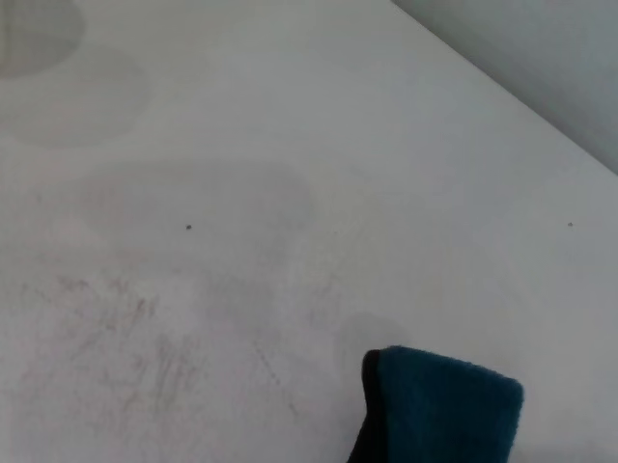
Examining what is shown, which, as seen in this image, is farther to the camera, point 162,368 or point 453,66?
point 453,66

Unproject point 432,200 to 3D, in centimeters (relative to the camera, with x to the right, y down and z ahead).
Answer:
(5.7, -1.6, 28.5)

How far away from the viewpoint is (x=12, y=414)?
0.652 feet

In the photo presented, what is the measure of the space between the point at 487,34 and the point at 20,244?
11.20 inches

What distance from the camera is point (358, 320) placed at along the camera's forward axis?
241 millimetres

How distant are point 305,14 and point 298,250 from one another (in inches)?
6.31

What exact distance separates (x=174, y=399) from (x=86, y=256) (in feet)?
0.23

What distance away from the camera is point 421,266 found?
26.2 cm

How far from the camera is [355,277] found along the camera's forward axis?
0.25 meters

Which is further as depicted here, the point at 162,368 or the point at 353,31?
the point at 353,31

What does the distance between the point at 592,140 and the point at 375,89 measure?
0.13m

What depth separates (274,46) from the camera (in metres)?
0.32

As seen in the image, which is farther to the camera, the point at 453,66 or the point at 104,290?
the point at 453,66

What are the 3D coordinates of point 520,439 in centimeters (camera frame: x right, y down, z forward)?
(7.9, 7.9, 22.6)

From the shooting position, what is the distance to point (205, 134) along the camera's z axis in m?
0.28

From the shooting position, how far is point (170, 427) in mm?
205

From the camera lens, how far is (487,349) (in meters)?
0.24

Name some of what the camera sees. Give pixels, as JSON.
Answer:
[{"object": "rag", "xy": [443, 410]}]
